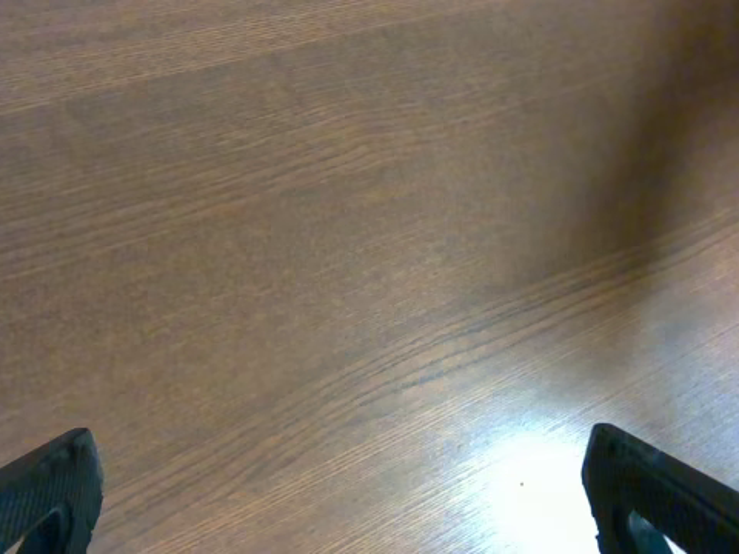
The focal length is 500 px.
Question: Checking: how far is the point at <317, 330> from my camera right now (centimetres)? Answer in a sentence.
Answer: In this image, the depth of the point at <317, 330> is roughly 34.0 cm.

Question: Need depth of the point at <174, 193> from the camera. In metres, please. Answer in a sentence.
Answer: The distance between the lens and the point at <174, 193> is 0.326 m.

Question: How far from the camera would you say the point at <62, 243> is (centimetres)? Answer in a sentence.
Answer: The z-distance from the camera to the point at <62, 243> is 29.9 cm.

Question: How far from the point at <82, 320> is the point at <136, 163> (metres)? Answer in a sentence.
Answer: The actual distance between the point at <136, 163> and the point at <82, 320> is close to 0.107 m.

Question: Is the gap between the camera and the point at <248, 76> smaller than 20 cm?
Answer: No

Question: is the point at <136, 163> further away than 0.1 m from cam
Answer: Yes

